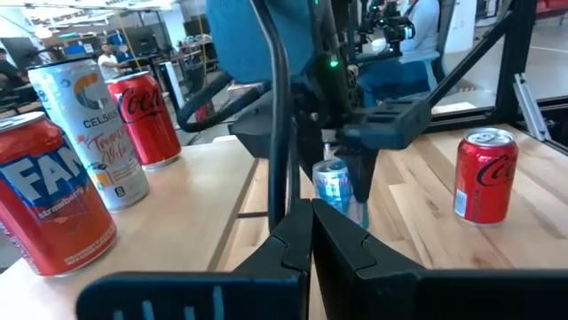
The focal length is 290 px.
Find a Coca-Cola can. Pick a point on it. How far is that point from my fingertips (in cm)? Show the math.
Where the fingertips would meet: at (312, 213), depth ≈ 11.0 cm
Coca-Cola can: at (135, 90), depth ≈ 36.0 cm
Forward = object depth − fingertip depth = 36.0 − 11.0 = 25.0 cm
Right of the fingertips ≈ -20.0 cm
Down from the fingertips ≈ -11.1 cm
Total distance = √(forward² + right² + down²) = √(25.0² + (-20.0)² + (-11.1)²) = 33.9 cm
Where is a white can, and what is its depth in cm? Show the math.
Position in the image: (67, 81)
Edges: (58, 62), (132, 204)
Size in pixels = √((132 − 58)² + (204 − 62)²) = 160 px
Physical size ≈ 15.4 cm
Distance from the camera = focal length × physical size ÷ size in pixels = 290 × 15.4 ÷ 160 = 27.9 cm
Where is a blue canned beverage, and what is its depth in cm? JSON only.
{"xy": [332, 181], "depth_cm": 25.0}
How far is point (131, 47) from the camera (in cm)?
460.2
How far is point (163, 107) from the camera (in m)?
0.394
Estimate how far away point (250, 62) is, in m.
0.163
